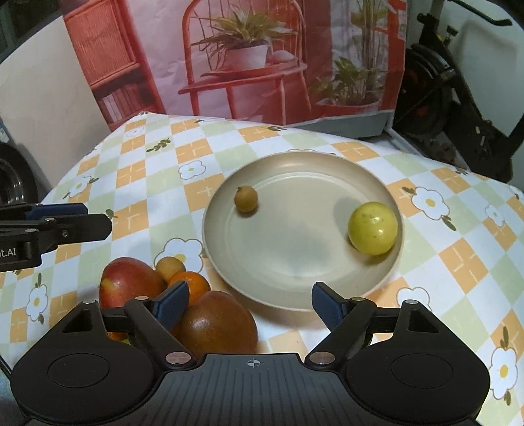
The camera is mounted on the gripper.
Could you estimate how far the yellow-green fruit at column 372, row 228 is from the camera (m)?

Estimated at 0.191 metres.

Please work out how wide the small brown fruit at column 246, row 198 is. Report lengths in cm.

Close to 2.6 centimetres.

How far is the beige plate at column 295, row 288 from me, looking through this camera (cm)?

20.6 centimetres.

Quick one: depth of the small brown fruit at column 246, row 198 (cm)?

25.4 centimetres.

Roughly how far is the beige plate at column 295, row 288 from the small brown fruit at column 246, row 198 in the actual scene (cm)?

I'd say 10.5 centimetres.

